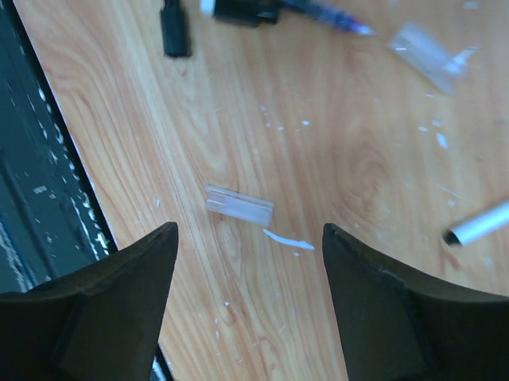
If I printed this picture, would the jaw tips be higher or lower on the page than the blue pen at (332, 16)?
In the picture, the jaw tips appear lower than the blue pen at (332, 16).

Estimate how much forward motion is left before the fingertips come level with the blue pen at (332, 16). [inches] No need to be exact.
Looking down the gripper's axis, the fingertips are behind the blue pen at (332, 16) by 3 inches.

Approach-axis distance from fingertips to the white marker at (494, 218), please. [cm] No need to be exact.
Counting only the direction the gripper points, the white marker at (494, 218) is ahead of the jaw tips by 2 centimeters.

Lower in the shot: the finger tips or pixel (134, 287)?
In the shot, pixel (134, 287) appears lower than the finger tips.

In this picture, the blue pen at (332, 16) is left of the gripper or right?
The blue pen at (332, 16) lies to the gripper's right.

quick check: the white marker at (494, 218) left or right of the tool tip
To reach the white marker at (494, 218), the hand has to go right.

